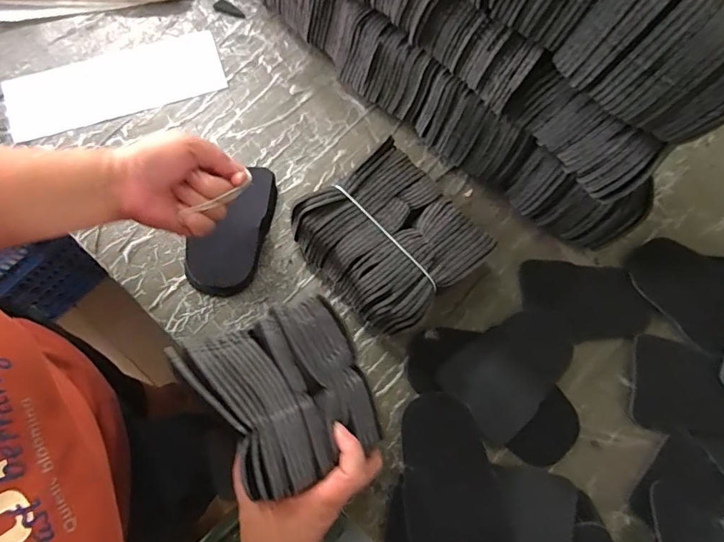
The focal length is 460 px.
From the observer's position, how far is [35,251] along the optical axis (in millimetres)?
921

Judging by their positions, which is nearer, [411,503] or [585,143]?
[585,143]

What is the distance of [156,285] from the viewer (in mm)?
489

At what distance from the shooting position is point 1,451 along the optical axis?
0.219m

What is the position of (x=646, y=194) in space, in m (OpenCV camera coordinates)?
(0.263, -0.071, 0.455)

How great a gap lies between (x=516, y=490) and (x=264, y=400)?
0.899ft

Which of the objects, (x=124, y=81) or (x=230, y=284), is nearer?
(x=230, y=284)

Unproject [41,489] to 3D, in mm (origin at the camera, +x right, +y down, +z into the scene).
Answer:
(-170, 115, 231)

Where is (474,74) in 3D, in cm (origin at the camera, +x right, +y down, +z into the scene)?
(10.0, -17.8, 42.7)

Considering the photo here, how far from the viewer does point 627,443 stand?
19.52 inches

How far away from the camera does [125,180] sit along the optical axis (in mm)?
366

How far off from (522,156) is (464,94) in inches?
3.42

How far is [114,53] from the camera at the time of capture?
0.543 meters

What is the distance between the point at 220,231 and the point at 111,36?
304 millimetres

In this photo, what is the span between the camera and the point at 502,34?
39.2cm

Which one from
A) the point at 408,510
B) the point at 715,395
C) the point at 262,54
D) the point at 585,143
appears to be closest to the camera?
the point at 585,143

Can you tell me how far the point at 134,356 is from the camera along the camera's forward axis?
1.214m

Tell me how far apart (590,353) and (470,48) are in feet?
1.099

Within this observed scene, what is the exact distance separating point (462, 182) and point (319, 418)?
0.325 m

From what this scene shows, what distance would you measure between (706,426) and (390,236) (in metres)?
0.381

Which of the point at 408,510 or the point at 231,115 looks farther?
the point at 231,115

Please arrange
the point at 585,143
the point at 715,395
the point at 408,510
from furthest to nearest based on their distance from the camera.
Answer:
the point at 715,395, the point at 408,510, the point at 585,143

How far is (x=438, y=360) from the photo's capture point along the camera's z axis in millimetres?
492
